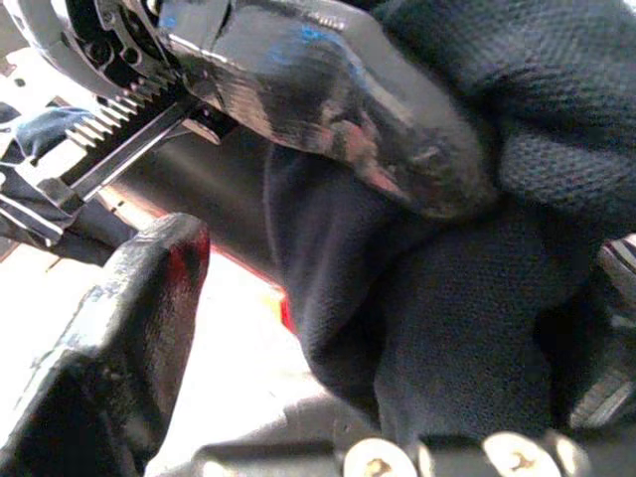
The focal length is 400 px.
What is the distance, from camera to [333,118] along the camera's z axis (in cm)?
6.7

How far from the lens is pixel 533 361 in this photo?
6.9 cm

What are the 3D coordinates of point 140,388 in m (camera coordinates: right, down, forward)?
(-0.028, 0.024, 0.064)

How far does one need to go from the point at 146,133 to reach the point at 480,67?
0.079 m

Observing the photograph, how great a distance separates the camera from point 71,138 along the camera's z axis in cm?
9.4

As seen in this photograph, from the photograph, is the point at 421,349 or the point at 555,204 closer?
the point at 555,204

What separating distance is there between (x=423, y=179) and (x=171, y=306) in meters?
0.049

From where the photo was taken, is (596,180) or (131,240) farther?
(131,240)

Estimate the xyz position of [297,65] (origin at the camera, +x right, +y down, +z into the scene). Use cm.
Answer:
(-0.3, -2.6, 6.3)

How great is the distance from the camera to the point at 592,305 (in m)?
0.068

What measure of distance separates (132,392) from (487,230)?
63 mm

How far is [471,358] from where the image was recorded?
77 millimetres

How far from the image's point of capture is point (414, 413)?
0.090 m

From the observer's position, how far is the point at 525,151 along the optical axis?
5.8 cm

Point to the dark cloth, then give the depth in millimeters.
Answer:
(426, 328), 82 millimeters

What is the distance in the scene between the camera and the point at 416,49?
2.38 inches
